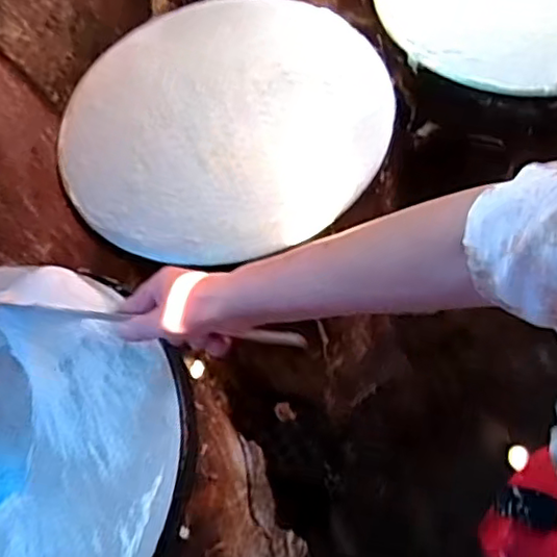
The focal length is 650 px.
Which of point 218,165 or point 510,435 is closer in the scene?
point 218,165

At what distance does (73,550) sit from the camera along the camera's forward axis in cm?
55.6

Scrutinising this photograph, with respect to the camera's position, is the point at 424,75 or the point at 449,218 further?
the point at 424,75

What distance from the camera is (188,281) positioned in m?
0.537

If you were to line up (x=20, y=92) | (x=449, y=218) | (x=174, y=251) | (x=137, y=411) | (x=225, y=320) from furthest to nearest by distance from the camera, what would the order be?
(x=20, y=92)
(x=174, y=251)
(x=137, y=411)
(x=225, y=320)
(x=449, y=218)

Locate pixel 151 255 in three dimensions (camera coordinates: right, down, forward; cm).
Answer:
(-13.0, -2.5, 68.0)

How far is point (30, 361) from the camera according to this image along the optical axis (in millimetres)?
638

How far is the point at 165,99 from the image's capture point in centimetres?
75.3

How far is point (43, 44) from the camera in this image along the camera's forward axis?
3.227ft

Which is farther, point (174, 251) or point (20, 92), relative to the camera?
point (20, 92)

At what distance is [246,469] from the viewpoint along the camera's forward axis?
875 millimetres

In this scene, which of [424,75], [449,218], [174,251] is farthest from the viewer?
[424,75]

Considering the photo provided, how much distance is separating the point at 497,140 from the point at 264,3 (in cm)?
34.9

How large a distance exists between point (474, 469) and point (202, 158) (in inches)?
38.34

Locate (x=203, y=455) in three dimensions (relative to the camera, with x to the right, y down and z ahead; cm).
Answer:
(-7.3, 17.4, 67.4)

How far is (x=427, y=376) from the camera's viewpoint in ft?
4.522

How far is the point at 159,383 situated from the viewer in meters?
0.614

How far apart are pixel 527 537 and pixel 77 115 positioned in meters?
0.652

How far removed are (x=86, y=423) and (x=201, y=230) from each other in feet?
0.690

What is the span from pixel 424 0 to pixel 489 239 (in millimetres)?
517

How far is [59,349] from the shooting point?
64.1 centimetres

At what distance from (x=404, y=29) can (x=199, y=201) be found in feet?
1.092

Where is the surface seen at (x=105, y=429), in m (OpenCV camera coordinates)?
(-0.151, 0.130, 0.600)
